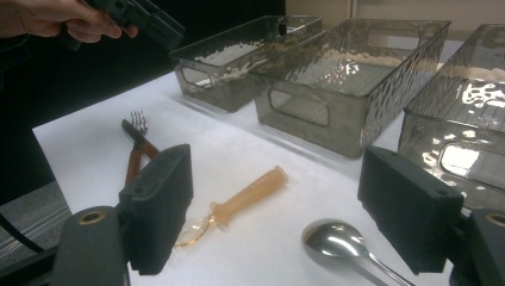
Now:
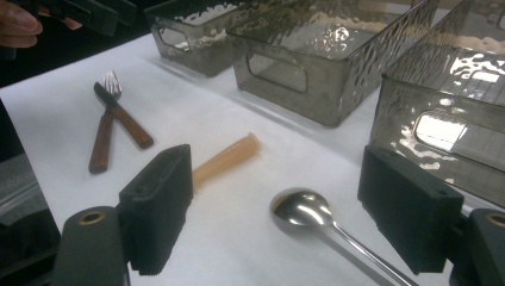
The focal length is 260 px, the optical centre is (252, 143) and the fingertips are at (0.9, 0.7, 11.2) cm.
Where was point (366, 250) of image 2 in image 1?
[401, 279]
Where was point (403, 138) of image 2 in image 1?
[428, 168]
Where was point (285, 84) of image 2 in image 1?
[306, 118]
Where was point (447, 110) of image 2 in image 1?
[472, 141]
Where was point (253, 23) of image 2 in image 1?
[272, 62]
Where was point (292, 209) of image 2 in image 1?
[323, 240]
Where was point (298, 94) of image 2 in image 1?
[320, 128]
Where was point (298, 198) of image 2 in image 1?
[328, 229]
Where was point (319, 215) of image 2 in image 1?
[352, 245]
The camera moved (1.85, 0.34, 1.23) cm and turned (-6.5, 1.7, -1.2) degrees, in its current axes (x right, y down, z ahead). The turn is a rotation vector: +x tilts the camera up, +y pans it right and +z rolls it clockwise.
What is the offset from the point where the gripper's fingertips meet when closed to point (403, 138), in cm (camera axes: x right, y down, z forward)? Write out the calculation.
Match in image 1: (428, 168)
Lens distortion: small
Corrected for the turn = (428, 168) rotated by (6.5, -1.7, 1.2) degrees = (416, 142)
Parallax in x = 416 - 403 = 13 px
Pixels from centre = 416 - 252 = 164 px
Depth = (focal length * move right - pixels from centre * move ahead) / parallax = (260 * 1.85 - 164 * 1.23) / 13 = (481 - 201.72) / 13 = 279.28 / 13 = 21.5 cm
Right of the camera = (x - centre x) * depth / focal length = (403 - 252) * 21.5 / 260 = 12.5 cm
Down from the camera = (y - centre y) * depth / focal length = (138 - 143) * 21.5 / 260 = -0.4 cm
From the fingertips = (right, down, depth) - fingertips = (12.5, -0.4, 21.5) - (0.9, 0.7, 11.2) = (11.6, -1.1, 10.3) cm
Would the fingertips close on that exact spot? no
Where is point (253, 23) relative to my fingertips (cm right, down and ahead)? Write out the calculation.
Match in image 1: (272, 62)
Lens distortion: small
Corrected for the turn = (272, 62) rotated by (6.5, -1.7, 1.2) degrees = (267, 29)
Parallax in x = 267 - 253 = 14 px
Pixels from centre = 267 - 252 = 15 px
Depth = (focal length * move right - pixels from centre * move ahead) / parallax = (260 * 1.85 - 15 * 1.23) / 14 = (481 - 18.45) / 14 = 462.55 / 14 = 33.0 cm
Right of the camera = (x - centre x) * depth / focal length = (253 - 252) * 33.0 / 260 = 0.1 cm
Down from the camera = (y - centre y) * depth / focal length = (23 - 143) * 33.0 / 260 = -15.2 cm
From the fingertips = (right, down, depth) - fingertips = (0.1, -15.2, 33.0) - (0.9, 0.7, 11.2) = (-0.8, -15.9, 21.8) cm
Would the fingertips close on that exact spot? no
